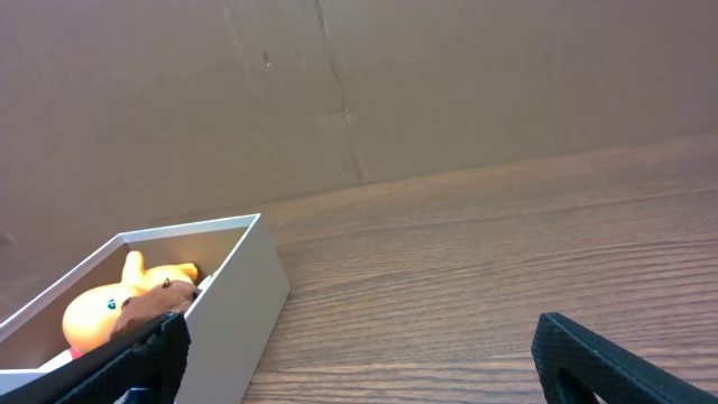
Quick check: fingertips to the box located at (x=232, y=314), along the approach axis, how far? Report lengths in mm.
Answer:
165 millimeters
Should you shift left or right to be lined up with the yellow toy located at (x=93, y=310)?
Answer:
Left
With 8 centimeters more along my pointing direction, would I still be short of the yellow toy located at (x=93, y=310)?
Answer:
Yes
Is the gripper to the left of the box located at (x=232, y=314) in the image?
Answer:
No
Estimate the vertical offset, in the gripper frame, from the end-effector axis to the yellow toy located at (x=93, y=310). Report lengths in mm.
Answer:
138 millimeters down
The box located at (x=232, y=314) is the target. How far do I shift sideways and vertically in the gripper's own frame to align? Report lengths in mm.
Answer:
104 millimeters left, 143 millimeters down
